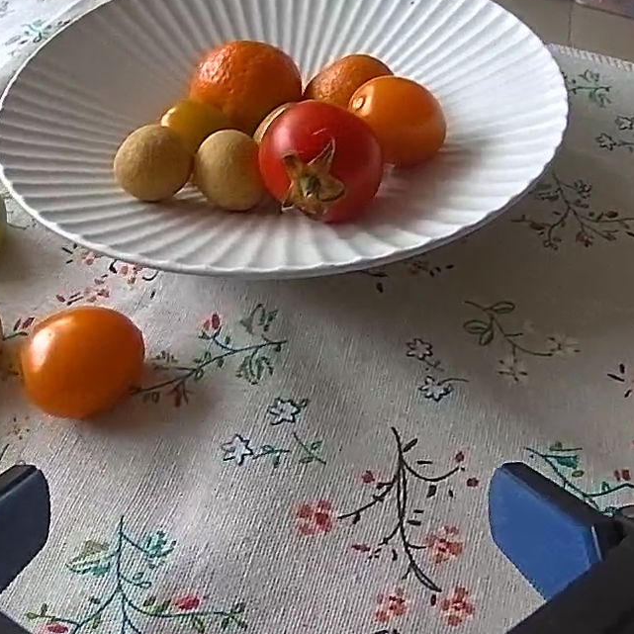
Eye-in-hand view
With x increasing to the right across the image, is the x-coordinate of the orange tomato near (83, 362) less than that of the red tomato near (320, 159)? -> Yes
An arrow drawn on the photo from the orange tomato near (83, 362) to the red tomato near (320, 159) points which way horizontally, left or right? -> Right
